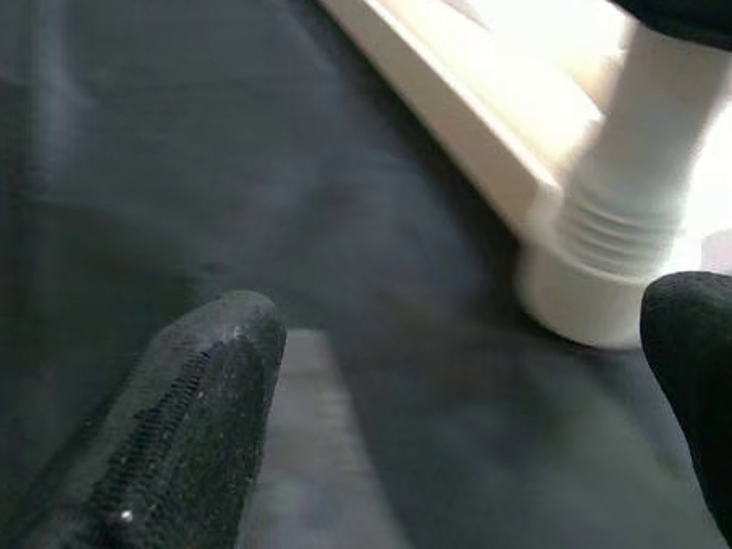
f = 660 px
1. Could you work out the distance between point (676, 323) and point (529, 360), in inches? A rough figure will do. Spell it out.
Five inches
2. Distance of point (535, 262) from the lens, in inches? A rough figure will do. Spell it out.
Nine inches
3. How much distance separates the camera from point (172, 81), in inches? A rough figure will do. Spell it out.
Fourteen inches
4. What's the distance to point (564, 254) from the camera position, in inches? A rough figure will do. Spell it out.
Nine inches
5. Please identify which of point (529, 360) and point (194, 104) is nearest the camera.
Point (529, 360)
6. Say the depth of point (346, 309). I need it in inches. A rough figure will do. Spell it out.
Nine inches
